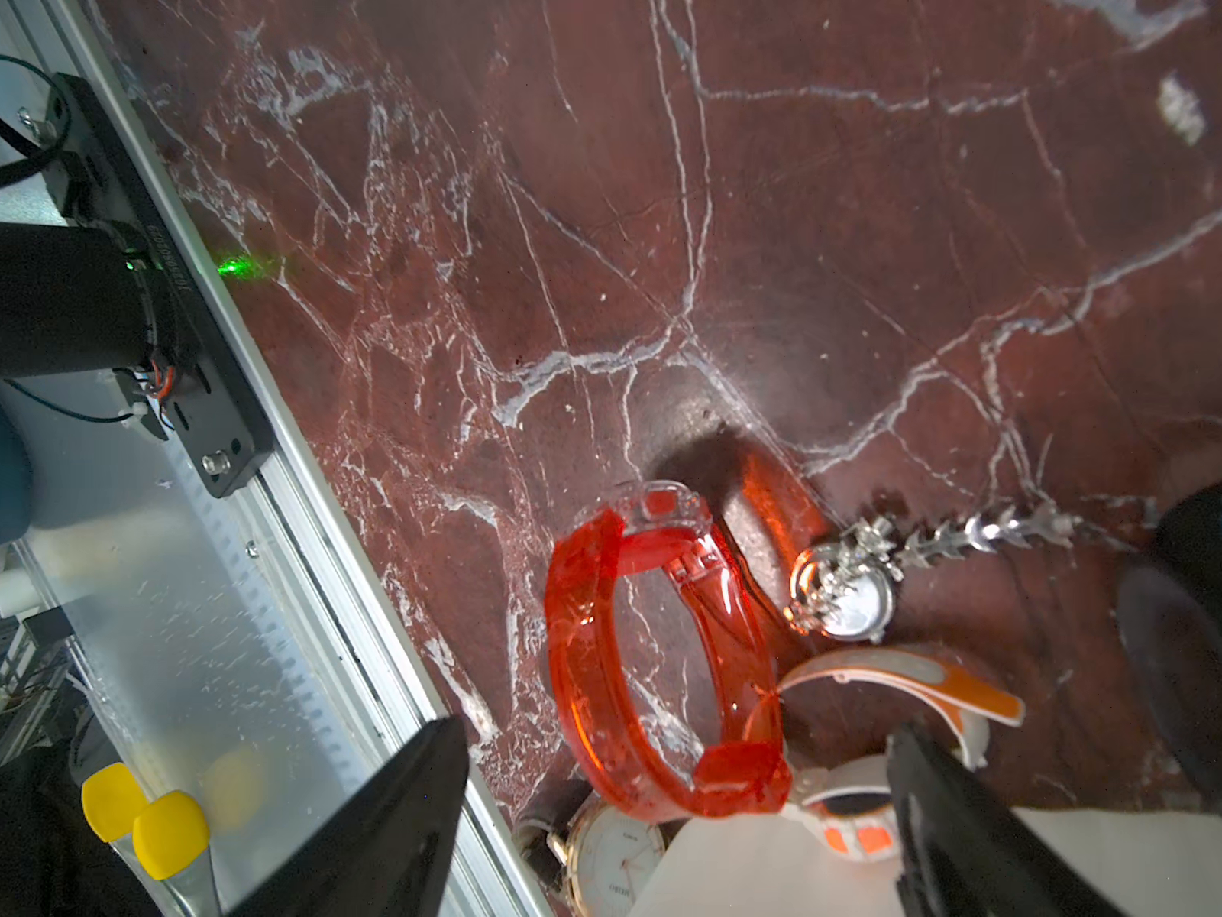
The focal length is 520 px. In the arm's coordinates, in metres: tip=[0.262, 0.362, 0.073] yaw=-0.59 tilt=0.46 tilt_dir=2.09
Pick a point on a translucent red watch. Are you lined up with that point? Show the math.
Translucent red watch: at (573, 636)
Where the gripper would land: (761, 579)
Gap right in the image ~ -0.028 m
Gap up in the image ~ 0.008 m (measured parallel to the ground, though from here the point appears below the landing spot)
Image right, in the arm's axes = (cos(yaw), sin(yaw)) = (cos(-0.59), sin(-0.59)) = (0.831, -0.556)
Image up, in the arm's axes = (-sin(yaw), cos(yaw)) = (0.556, 0.831)
Move = gap right * image right + gap up * image up = -0.028 * (0.831, -0.556) + 0.008 * (0.556, 0.831) = (-0.019, 0.022) m
Goal = tip + move = (0.262, 0.362) + (-0.019, 0.022) = (0.243, 0.384) m
Length of the move = sqrt((-0.019)**2 + 0.022**2) = 0.029 m
Lined up (within 0.02 m)? 0.029 >= 0.02, so no
